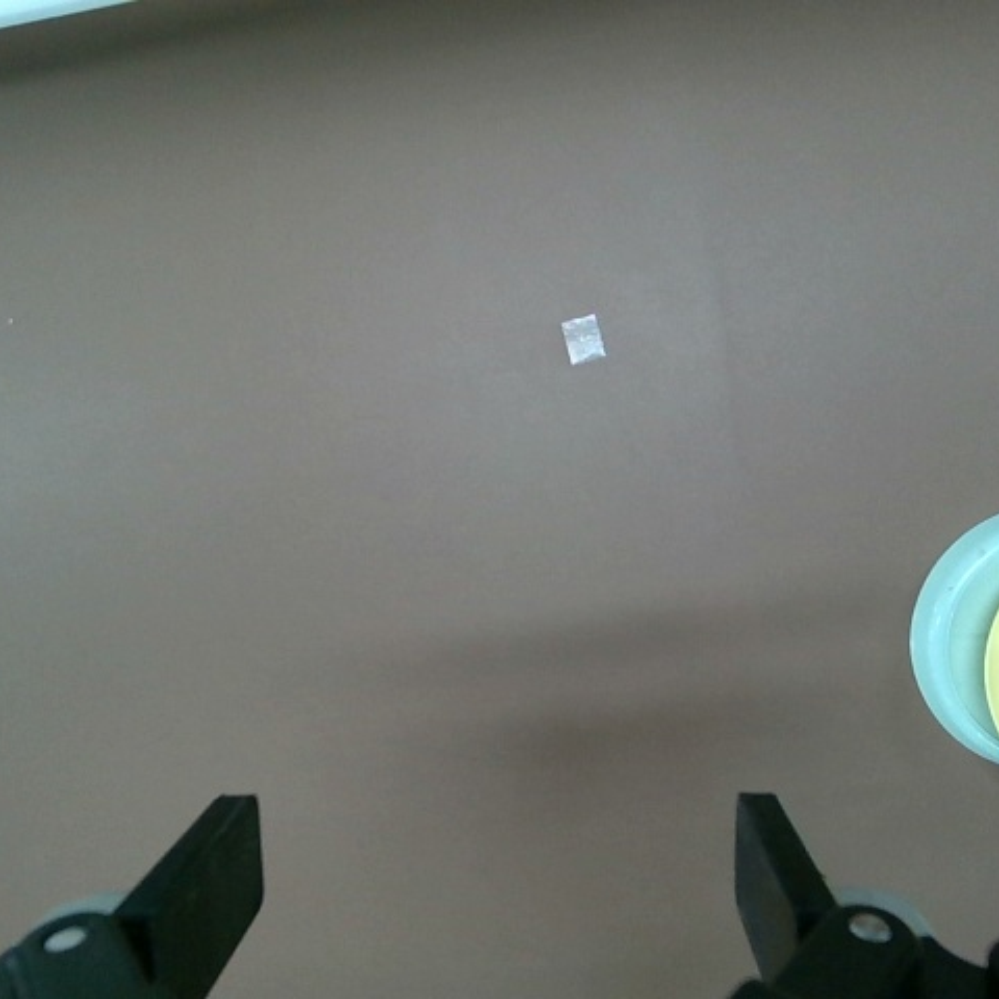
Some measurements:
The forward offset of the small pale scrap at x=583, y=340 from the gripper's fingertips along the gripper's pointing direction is 15 inches.
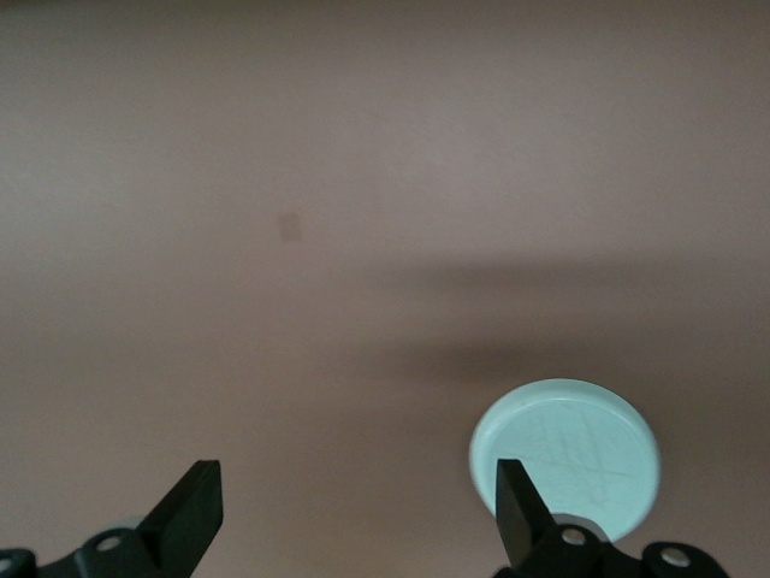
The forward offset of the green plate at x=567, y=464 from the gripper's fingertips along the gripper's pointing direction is 11 inches.
